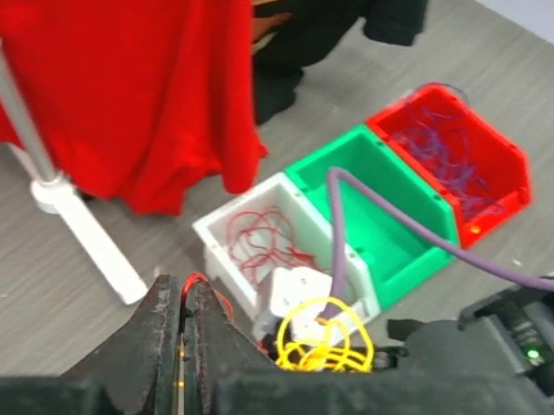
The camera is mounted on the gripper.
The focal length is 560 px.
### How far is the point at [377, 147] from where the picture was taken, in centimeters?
Roughly 66.5cm.

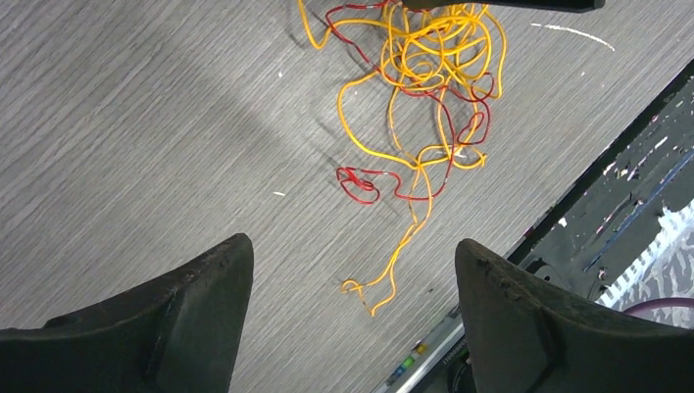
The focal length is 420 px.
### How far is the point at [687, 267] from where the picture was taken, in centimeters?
Roughly 40.6cm.

